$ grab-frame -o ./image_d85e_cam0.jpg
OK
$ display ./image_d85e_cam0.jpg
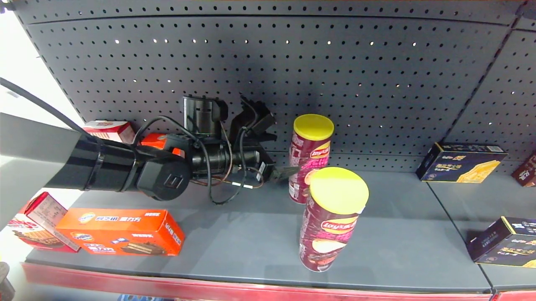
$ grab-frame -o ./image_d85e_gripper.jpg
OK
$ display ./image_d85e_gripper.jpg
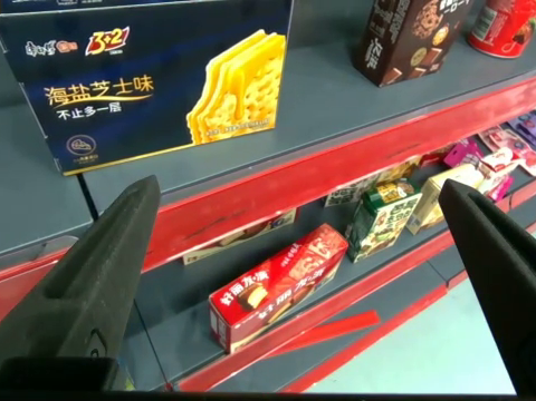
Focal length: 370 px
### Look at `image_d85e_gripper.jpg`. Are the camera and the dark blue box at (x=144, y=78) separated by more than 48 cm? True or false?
false

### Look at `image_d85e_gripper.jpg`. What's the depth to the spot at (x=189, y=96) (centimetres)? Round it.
The distance from the camera to the spot at (x=189, y=96) is 24 cm.

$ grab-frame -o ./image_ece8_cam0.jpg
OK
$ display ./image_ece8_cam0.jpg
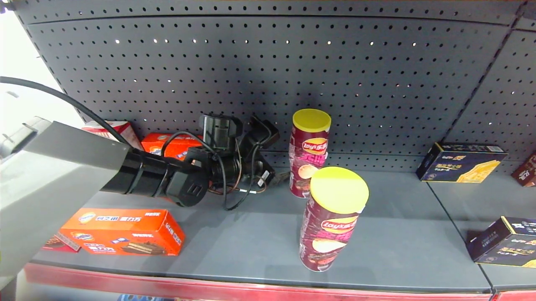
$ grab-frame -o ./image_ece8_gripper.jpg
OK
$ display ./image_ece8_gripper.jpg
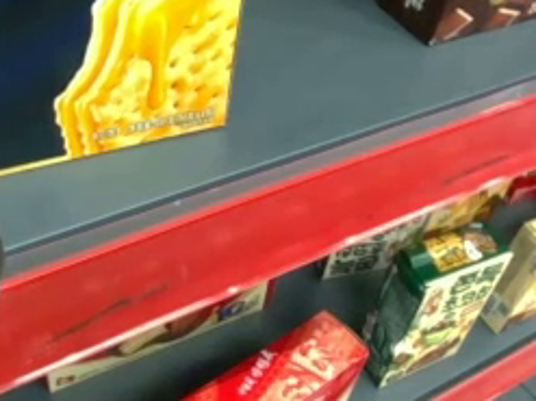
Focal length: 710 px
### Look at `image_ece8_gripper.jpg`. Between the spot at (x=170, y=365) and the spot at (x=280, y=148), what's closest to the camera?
Depth-wise, of the spot at (x=170, y=365) and the spot at (x=280, y=148), the nearer is the spot at (x=280, y=148).

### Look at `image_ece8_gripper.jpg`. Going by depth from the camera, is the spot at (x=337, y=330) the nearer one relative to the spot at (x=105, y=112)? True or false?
false

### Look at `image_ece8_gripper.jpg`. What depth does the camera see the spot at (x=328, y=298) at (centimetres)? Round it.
The depth of the spot at (x=328, y=298) is 77 cm.

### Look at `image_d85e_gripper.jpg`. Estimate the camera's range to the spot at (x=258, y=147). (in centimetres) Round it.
As far as I can tell, the spot at (x=258, y=147) is 28 cm from the camera.

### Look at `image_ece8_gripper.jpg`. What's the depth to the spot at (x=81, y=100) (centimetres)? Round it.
The distance from the camera to the spot at (x=81, y=100) comes out to 26 cm.

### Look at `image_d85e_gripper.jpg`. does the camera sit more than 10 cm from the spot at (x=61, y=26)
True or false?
true

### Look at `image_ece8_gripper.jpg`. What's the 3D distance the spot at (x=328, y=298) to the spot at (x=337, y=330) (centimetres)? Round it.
The segment joining the spot at (x=328, y=298) and the spot at (x=337, y=330) has a length of 16 cm.

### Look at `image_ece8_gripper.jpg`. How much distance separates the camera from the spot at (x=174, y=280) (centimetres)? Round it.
The photo places the spot at (x=174, y=280) at a depth of 27 cm.

